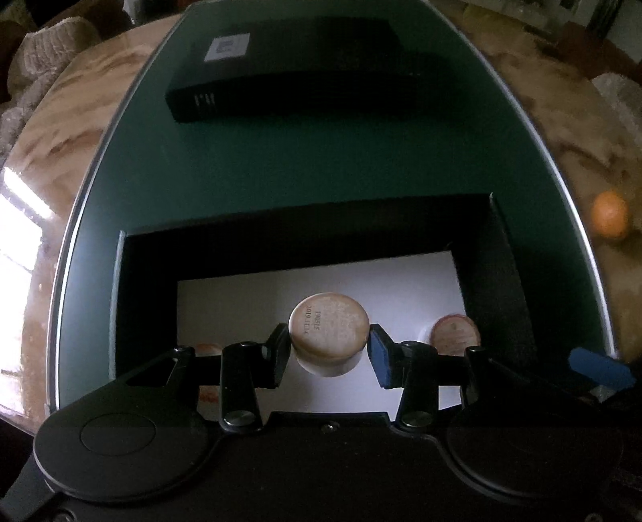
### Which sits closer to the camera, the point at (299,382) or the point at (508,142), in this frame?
point at (299,382)

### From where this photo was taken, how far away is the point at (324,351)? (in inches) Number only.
5.0

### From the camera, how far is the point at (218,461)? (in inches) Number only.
1.9

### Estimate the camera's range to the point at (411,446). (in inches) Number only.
2.0

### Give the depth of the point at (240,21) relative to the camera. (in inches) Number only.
15.6

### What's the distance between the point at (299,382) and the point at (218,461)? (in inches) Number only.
5.9

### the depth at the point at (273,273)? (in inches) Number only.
8.7

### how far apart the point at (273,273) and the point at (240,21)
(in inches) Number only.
19.1

